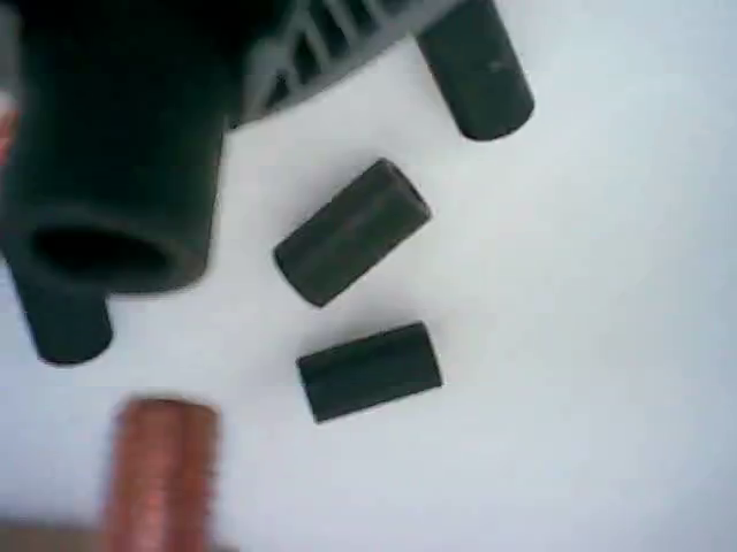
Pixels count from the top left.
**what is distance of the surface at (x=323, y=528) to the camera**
20.7 cm

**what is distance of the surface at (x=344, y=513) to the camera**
20.9 cm

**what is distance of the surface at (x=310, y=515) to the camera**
21.2 cm

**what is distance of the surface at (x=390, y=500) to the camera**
21.0 cm

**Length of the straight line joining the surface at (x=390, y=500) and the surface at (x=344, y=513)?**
1.9 cm

